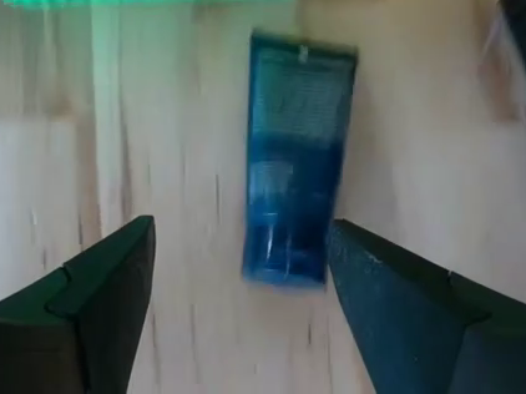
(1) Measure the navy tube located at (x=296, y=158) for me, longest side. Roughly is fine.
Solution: around 4 in
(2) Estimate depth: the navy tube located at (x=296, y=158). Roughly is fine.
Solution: around 5 in
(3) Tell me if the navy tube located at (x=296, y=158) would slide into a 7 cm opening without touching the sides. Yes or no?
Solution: yes
